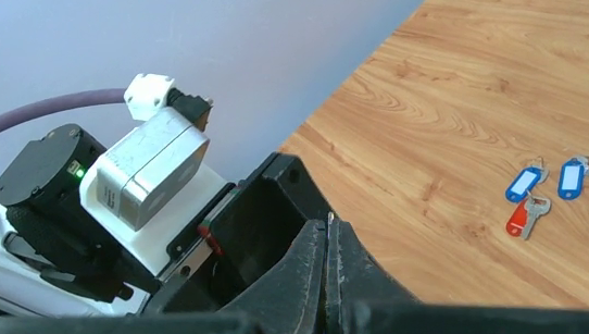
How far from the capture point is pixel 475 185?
0.542m

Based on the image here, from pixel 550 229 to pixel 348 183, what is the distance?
0.287 metres

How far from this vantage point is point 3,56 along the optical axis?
655 millimetres

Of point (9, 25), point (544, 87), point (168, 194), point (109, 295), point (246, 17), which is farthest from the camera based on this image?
point (246, 17)

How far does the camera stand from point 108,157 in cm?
19.3

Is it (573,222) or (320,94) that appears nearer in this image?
(573,222)

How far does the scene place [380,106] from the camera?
73.7 cm

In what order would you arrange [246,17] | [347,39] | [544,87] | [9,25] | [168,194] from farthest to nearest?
[347,39]
[246,17]
[9,25]
[544,87]
[168,194]

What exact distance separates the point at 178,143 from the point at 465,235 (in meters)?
0.402

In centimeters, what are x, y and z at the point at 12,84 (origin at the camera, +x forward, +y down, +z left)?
(67.2, -11.4, 38.9)

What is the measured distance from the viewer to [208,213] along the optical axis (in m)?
0.232

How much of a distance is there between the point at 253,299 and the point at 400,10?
0.896m

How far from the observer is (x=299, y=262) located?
0.105 meters

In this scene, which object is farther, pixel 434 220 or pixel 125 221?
pixel 434 220

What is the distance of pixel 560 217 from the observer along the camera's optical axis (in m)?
0.457

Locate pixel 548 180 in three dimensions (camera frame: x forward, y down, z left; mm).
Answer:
(489, 14, -278)

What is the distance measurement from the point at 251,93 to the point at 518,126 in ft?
1.475

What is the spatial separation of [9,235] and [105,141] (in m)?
0.433

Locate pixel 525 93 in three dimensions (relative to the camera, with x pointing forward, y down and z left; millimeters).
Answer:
(582, -96, -298)

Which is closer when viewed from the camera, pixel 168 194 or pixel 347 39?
pixel 168 194

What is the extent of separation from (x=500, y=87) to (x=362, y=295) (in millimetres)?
606

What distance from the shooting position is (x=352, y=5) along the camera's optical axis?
0.845m

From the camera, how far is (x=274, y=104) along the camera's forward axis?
0.852 metres
